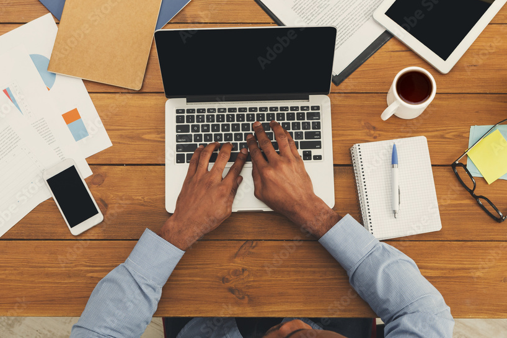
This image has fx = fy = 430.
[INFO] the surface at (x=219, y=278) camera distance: 828 mm
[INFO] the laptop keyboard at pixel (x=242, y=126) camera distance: 856 mm
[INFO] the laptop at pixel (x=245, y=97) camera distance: 853 mm
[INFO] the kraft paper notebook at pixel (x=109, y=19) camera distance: 889 mm
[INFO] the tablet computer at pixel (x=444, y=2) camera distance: 862 mm
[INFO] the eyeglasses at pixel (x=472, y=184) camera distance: 844 mm
